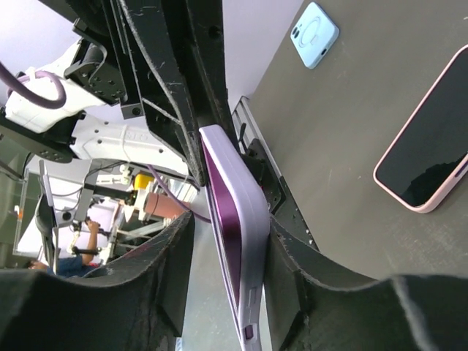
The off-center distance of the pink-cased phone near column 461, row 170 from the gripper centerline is 194mm to the right.
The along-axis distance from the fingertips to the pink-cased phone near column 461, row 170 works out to 76mm.
